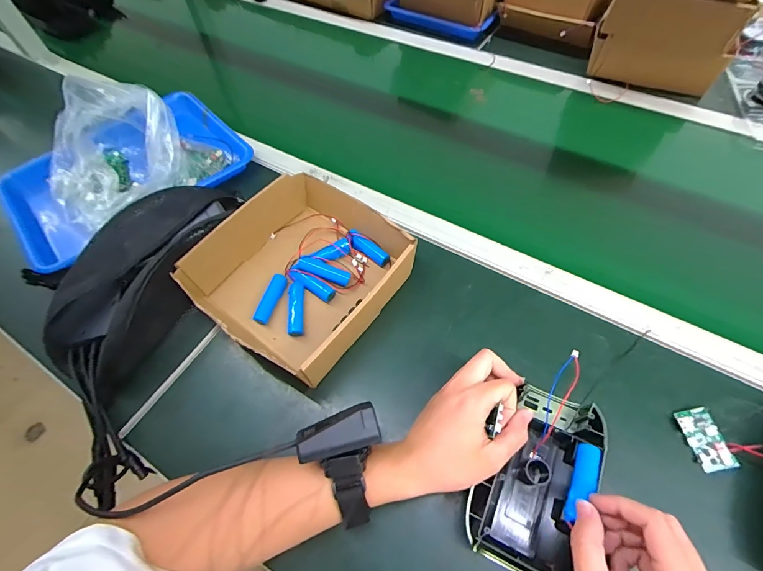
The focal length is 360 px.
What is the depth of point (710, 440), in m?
0.358
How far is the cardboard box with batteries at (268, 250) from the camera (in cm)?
45.2
